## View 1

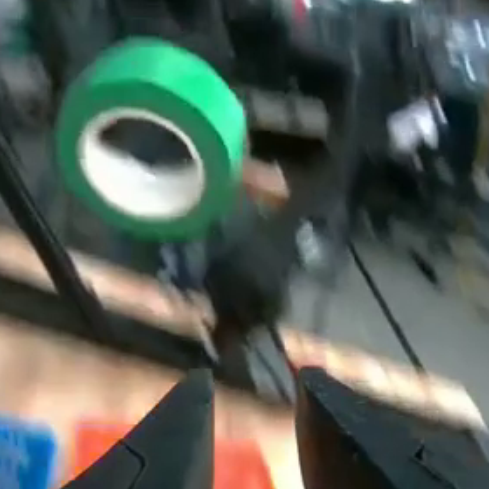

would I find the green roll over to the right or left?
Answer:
left
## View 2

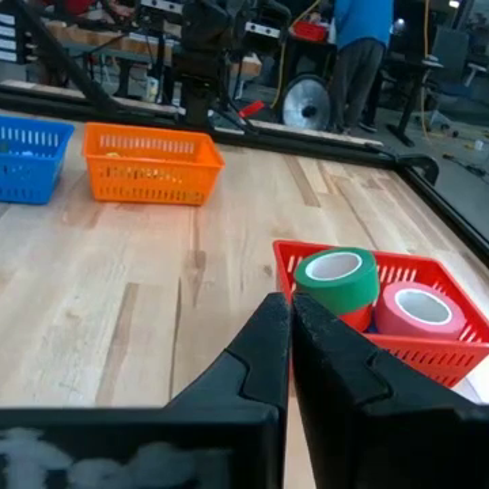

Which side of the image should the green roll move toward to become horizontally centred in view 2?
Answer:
left
